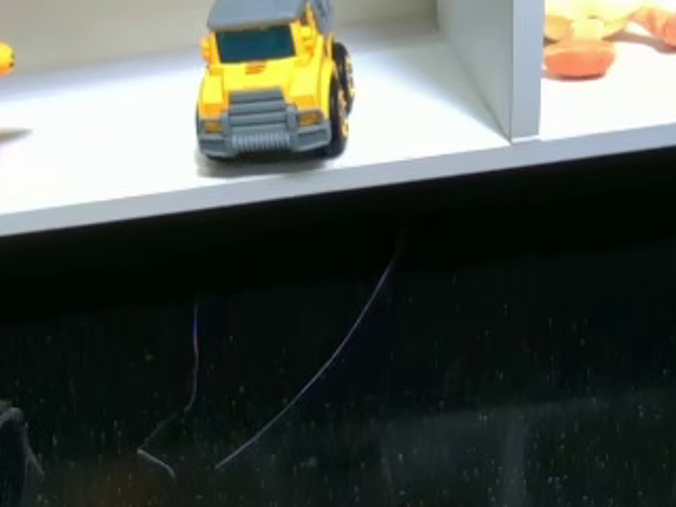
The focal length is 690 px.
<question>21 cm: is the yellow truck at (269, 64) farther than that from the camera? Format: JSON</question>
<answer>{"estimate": true}</answer>
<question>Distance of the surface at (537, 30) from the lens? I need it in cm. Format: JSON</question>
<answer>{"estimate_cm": 27}</answer>
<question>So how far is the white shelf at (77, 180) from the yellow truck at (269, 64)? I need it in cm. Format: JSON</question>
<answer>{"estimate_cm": 11}</answer>
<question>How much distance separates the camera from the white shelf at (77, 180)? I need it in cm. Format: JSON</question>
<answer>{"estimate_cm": 31}</answer>
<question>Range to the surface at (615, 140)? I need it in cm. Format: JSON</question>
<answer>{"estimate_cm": 30}</answer>
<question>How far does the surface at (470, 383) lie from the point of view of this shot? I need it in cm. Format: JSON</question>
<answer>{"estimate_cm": 31}</answer>
